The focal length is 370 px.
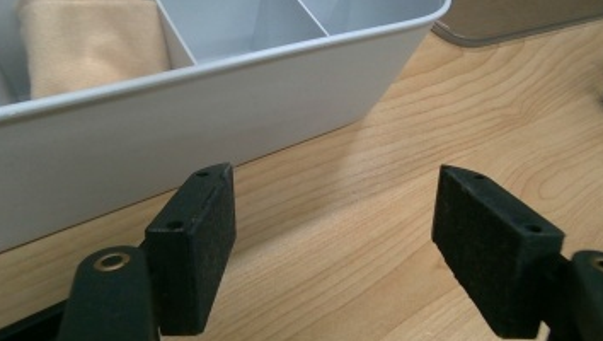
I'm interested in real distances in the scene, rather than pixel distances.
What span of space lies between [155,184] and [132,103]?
5.9cm

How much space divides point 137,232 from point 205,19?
0.110m

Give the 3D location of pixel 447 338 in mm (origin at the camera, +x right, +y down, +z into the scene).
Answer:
(65, 75, 165)

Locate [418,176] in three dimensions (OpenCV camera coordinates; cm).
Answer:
(6.6, 0.3, 21.1)

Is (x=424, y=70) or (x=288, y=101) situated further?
(x=424, y=70)

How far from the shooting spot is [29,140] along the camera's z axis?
0.305 feet

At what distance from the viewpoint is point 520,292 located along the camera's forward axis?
2.75 inches

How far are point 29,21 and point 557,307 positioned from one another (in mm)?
171

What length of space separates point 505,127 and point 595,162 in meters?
0.073

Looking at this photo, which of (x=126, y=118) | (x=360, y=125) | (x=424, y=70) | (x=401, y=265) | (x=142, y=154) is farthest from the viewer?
(x=424, y=70)

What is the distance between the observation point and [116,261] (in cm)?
6.8

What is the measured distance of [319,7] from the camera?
0.223 metres

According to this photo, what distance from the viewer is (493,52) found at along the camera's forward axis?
0.998ft

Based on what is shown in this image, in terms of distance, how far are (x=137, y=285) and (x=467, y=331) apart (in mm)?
160

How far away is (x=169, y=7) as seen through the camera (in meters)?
0.171

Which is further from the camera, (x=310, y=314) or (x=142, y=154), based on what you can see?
(x=310, y=314)

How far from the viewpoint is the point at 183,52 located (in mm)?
137

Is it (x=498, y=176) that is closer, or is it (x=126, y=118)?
(x=126, y=118)

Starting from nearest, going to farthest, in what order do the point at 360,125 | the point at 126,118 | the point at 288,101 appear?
the point at 126,118, the point at 288,101, the point at 360,125

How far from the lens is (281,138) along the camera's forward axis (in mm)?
180

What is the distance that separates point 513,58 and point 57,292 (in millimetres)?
347

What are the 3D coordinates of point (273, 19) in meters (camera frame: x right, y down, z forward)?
(-0.015, -0.078, 0.192)

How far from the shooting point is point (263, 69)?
0.390 feet
